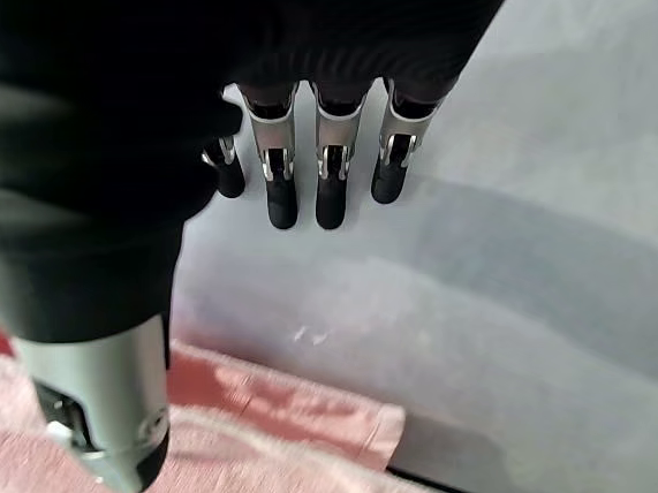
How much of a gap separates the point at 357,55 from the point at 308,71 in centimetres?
1.0

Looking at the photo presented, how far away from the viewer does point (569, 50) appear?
15.9 centimetres

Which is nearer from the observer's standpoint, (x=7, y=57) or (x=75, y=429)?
(x=7, y=57)

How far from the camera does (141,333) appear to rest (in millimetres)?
67

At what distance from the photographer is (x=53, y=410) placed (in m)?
0.065

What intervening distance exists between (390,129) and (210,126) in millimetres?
90

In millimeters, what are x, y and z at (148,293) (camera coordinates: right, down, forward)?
(-33, 9, 65)

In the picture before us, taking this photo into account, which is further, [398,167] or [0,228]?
[398,167]

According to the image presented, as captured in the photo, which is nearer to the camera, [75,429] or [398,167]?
[75,429]

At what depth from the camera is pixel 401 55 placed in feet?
0.262

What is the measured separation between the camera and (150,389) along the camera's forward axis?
7.4 cm

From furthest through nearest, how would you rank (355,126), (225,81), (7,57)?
(355,126)
(225,81)
(7,57)

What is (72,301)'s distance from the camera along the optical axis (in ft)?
0.186

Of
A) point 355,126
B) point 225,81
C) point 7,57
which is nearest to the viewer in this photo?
point 7,57

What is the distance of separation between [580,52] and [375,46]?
5.08 inches

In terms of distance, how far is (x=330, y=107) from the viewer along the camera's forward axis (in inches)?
4.93

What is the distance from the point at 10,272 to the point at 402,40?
8.0cm

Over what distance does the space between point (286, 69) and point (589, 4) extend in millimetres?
139

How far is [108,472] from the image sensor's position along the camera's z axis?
0.075m

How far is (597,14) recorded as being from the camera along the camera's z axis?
151mm

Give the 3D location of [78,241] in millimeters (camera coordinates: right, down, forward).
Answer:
(-38, -1, 53)

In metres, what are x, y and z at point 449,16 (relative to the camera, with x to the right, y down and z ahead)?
(0.022, -0.042, 0.072)
